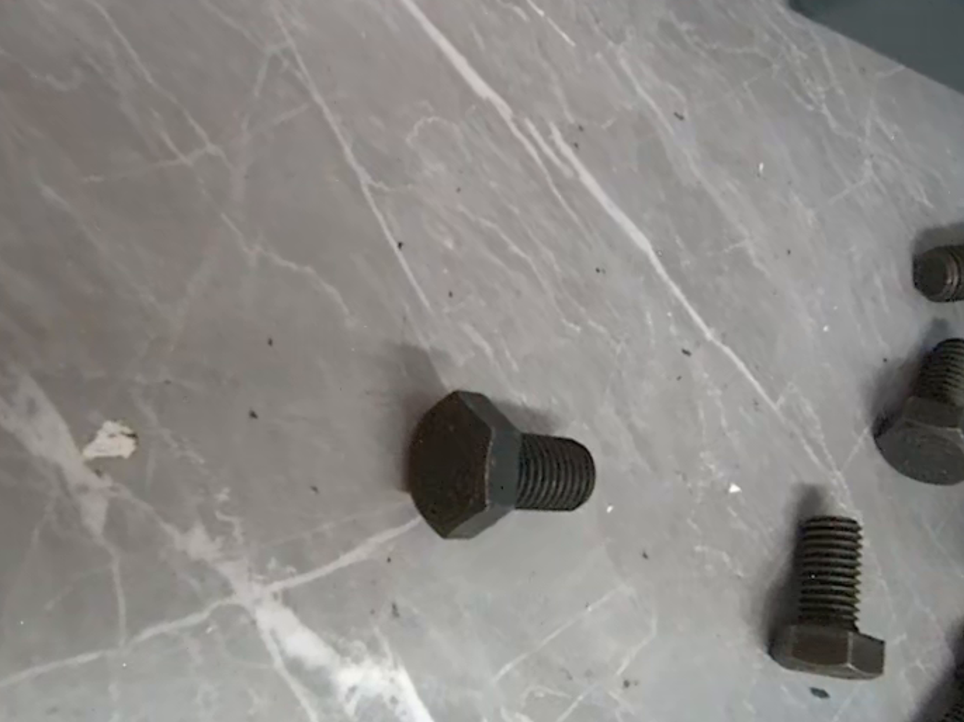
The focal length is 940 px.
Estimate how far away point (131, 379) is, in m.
0.152
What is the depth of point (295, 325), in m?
0.165
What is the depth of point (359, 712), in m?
0.173
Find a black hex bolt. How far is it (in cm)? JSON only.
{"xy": [482, 468], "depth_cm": 16.0}
